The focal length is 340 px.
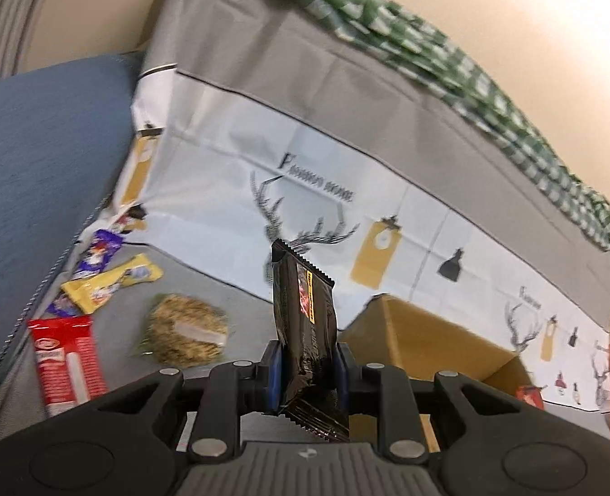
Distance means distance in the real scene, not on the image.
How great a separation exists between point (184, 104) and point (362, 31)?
299mm

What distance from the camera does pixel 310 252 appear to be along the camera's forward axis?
21.64 inches

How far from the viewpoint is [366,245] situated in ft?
1.864

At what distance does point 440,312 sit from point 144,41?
751 mm

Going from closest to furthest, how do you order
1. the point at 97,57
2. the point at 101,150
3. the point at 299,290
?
1. the point at 299,290
2. the point at 101,150
3. the point at 97,57

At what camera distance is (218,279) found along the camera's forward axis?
0.418 metres

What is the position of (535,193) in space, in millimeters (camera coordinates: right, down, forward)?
(524, -132, 633)

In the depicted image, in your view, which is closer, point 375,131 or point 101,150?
point 101,150

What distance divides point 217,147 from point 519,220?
63.5 cm

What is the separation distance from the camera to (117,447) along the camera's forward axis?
5.2cm

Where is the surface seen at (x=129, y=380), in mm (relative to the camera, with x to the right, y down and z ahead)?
(-157, 115, 253)

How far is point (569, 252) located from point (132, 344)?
99.6cm

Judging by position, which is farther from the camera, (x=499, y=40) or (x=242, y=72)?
(x=499, y=40)

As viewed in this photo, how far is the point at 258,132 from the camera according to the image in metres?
0.491

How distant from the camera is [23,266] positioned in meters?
0.187

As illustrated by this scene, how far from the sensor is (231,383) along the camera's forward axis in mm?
85

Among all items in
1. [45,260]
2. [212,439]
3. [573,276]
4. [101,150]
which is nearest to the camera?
[212,439]

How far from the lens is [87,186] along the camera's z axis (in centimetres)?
28.4

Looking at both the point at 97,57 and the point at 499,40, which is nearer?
the point at 97,57

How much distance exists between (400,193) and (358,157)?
9.9 cm

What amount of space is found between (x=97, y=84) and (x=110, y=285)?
246 millimetres

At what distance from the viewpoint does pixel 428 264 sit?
0.605 m

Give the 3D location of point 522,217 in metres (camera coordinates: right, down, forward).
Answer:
(0.487, -0.076, 0.641)
